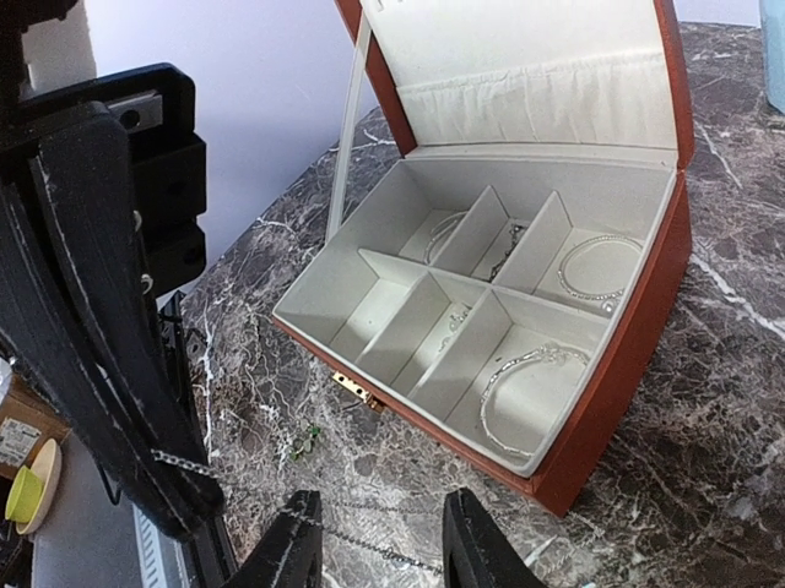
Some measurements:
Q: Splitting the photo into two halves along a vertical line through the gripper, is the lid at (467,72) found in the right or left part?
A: Right
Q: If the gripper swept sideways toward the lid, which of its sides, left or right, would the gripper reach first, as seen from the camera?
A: Left
